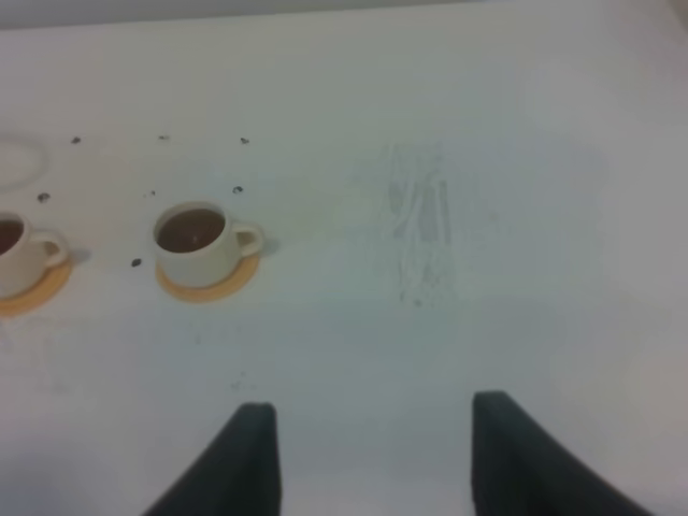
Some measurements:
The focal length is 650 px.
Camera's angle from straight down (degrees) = 42
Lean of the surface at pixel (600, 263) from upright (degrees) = 90
